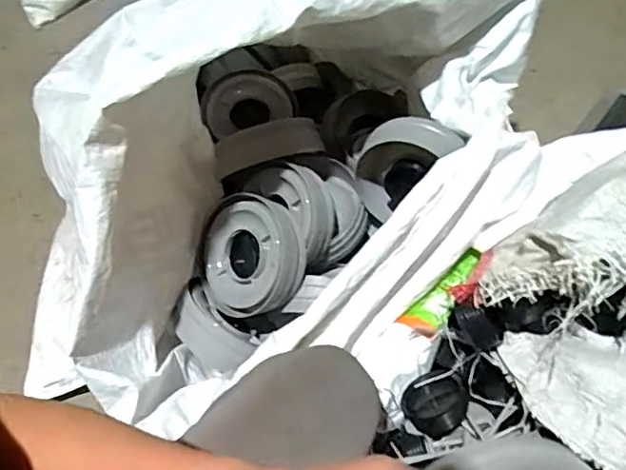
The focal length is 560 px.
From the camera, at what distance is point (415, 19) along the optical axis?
71.1cm

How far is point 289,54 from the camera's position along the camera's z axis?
1.038 meters

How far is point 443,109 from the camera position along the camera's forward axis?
769mm

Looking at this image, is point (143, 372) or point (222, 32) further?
point (143, 372)

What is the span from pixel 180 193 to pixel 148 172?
0.195ft

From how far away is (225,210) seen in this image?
0.782 m

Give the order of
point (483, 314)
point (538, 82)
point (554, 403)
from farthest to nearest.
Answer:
point (538, 82) > point (483, 314) > point (554, 403)

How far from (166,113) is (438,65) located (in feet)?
1.322

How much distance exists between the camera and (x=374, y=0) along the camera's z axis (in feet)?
2.079

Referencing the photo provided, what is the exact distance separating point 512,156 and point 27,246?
0.916 meters

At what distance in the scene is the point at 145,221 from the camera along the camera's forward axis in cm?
76.9

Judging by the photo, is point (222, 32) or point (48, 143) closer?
point (222, 32)

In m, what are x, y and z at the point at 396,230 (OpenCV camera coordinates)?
(0.093, -0.005, 0.631)

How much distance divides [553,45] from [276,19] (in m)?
1.094

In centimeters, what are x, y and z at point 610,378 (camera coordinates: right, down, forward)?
(26.9, 13.0, 51.1)

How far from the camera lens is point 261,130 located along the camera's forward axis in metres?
0.775

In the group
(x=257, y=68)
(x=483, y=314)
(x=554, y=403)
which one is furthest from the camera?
(x=257, y=68)

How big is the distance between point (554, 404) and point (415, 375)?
164 millimetres

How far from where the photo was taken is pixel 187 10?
1.851ft

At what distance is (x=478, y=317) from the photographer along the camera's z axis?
1.992ft

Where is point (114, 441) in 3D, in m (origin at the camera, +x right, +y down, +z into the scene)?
(-0.124, 0.129, 0.353)

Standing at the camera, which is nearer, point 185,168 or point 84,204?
point 84,204

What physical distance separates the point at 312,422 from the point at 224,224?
0.368 meters
